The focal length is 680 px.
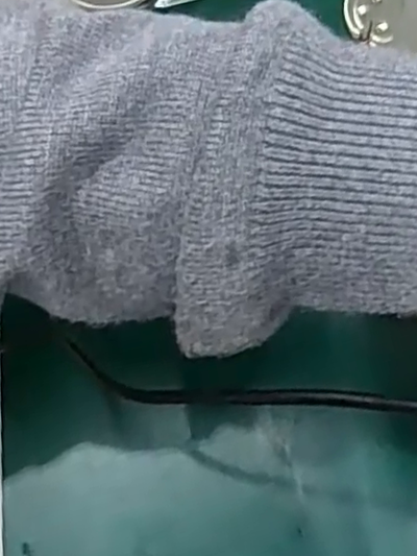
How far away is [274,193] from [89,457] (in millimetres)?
158

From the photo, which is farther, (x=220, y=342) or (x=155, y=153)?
(x=220, y=342)

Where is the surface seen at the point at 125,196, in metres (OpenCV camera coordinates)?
(-0.018, -0.018, 0.149)

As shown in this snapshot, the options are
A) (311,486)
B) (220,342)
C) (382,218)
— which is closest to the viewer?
(382,218)

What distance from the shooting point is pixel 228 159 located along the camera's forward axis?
0.451ft

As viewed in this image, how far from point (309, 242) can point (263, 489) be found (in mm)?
137

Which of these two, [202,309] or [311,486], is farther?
[311,486]

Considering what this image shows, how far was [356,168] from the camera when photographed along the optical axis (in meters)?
0.137

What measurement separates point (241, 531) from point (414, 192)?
0.162m

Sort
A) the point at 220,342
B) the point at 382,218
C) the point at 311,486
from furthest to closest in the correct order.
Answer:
1. the point at 311,486
2. the point at 220,342
3. the point at 382,218

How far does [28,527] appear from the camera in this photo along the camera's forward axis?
0.260 meters

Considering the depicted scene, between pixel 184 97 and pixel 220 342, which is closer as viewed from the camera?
pixel 184 97

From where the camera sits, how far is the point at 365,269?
14.9 centimetres

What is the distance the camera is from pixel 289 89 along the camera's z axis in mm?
137

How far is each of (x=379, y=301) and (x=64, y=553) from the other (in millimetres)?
163

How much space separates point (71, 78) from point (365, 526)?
18.6cm

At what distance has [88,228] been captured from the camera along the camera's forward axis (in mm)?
156

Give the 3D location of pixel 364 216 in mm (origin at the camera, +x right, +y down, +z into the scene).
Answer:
(32, -13, 140)

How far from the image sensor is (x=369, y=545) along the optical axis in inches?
9.81

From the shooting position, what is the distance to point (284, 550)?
25.1 centimetres

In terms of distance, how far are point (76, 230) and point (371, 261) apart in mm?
66

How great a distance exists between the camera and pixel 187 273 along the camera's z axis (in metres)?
0.151

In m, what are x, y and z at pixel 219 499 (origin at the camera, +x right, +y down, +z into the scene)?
(0.004, 0.077, 0.258)
